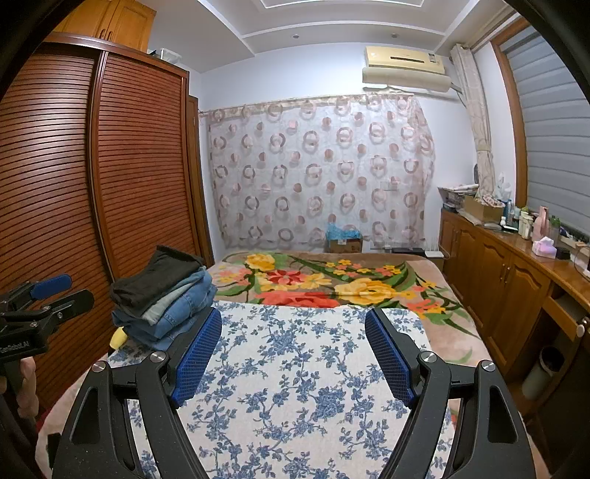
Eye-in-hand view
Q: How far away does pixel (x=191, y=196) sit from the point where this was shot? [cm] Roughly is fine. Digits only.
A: 132
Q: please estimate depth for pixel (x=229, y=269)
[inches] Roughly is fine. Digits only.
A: 53
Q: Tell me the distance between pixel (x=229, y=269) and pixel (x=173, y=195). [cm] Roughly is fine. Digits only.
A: 55
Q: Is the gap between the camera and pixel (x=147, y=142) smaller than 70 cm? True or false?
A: False
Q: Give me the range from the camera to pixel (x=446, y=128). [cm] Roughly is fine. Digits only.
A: 155
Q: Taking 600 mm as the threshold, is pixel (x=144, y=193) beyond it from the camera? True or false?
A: True
